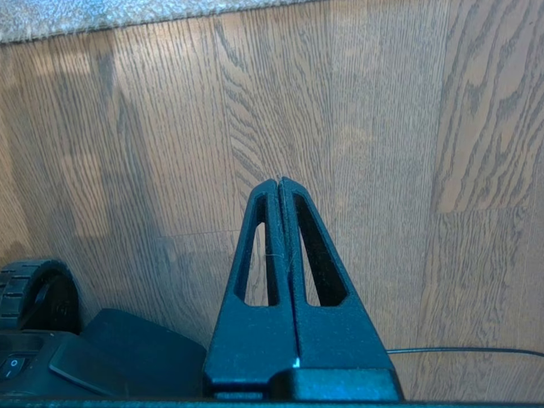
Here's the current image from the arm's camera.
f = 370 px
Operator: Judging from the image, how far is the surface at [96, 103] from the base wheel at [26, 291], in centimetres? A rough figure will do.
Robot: Estimated: 25 centimetres.
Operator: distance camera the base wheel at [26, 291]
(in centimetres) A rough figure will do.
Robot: Somewhere near 43 centimetres.
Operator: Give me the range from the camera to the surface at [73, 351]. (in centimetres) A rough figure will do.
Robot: I'd say 35 centimetres.
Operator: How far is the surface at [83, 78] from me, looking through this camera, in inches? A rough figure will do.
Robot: It's roughly 17 inches from the lens.
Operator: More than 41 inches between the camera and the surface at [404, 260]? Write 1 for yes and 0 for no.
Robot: 0
